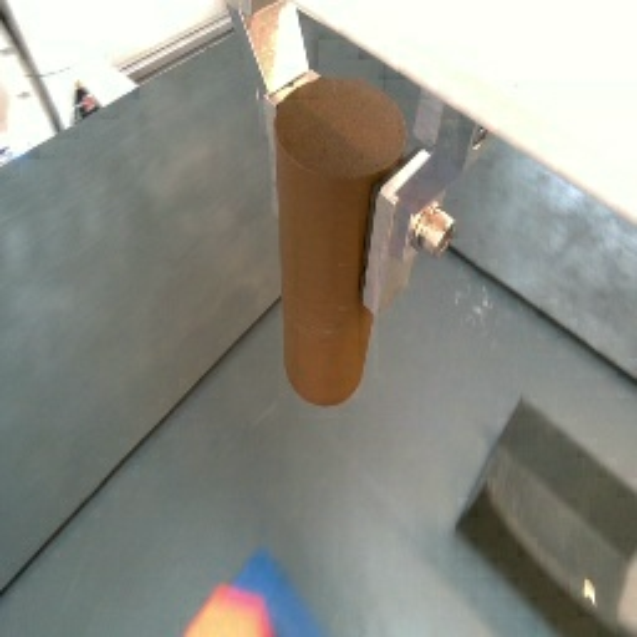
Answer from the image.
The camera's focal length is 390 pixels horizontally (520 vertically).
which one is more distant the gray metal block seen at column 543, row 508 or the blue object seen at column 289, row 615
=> the gray metal block
